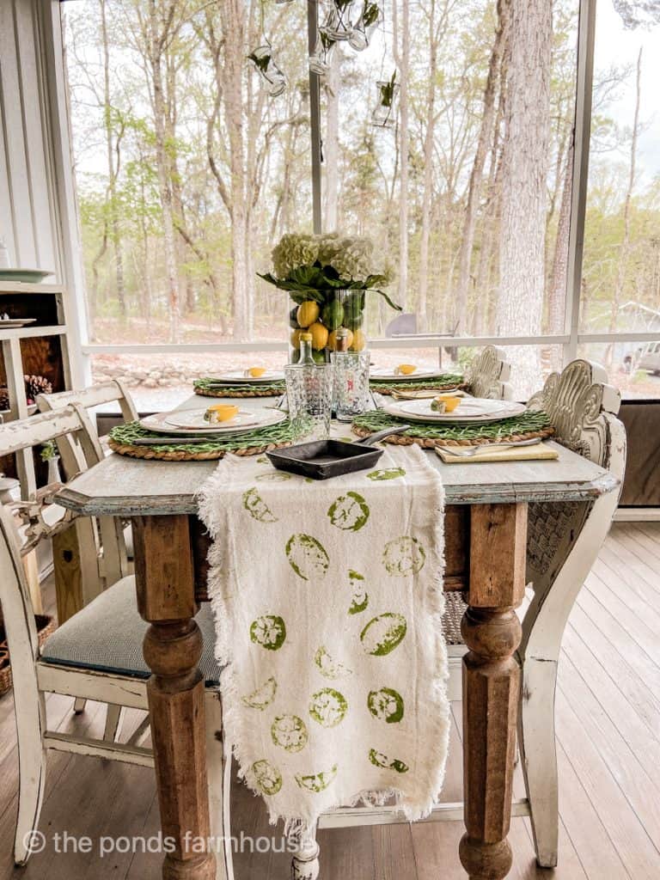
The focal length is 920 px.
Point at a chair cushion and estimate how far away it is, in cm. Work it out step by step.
Location: (118, 636)
Edge pixels: (49, 636), (215, 639)
Size in the image = sqrt((215 - 49)^2 + (639 - 636)^2) = 166 px
Real size ≈ 31.3 cm
Distance = focal length * real size / size in the image = 920 * 31.3 / 166 = 173.5 cm
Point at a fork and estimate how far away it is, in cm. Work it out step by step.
Location: (487, 446)
Edge pixels: (438, 448), (540, 441)
Size in the image = sqrt((540 - 438)^2 + (448 - 441)^2) = 102 px
Real size ≈ 18.1 cm
Distance = focal length * real size / size in the image = 920 * 18.1 / 102 = 163.3 cm
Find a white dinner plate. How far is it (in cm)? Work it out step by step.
Location: (459, 414)
Edge pixels: (385, 409), (523, 411)
Size in the image = sqrt((523 - 385)^2 + (411 - 409)^2) = 138 px
Real size ≈ 28.8 cm
Distance = focal length * real size / size in the image = 920 * 28.8 / 138 = 192.0 cm
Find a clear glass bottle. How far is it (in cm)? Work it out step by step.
Location: (309, 392)
Edge pixels: (303, 333), (315, 439)
Size in the image = sqrt((315 - 303)^2 + (439 - 333)^2) = 107 px
Real size ≈ 22.7 cm
Distance = focal length * real size / size in the image = 920 * 22.7 / 107 = 195.2 cm
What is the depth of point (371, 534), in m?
1.463
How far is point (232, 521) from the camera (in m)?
1.447
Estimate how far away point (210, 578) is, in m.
1.474
